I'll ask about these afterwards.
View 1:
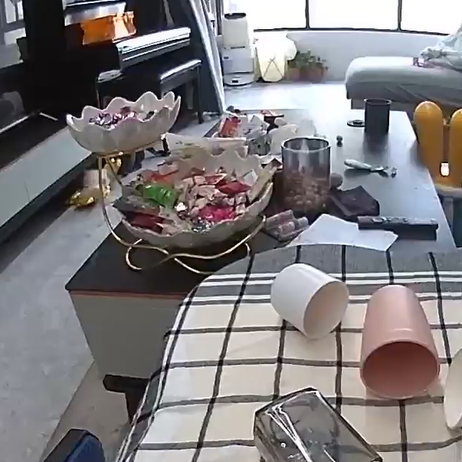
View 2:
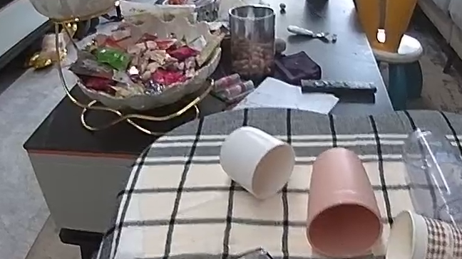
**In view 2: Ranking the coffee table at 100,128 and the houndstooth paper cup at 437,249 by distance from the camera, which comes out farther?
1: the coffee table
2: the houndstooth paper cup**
1

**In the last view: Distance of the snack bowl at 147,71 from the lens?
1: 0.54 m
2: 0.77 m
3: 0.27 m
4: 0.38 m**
2

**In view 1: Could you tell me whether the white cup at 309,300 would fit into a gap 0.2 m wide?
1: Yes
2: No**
1

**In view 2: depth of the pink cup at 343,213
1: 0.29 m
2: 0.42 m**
2

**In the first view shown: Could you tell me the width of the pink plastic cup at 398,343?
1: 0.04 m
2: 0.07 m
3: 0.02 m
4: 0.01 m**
2

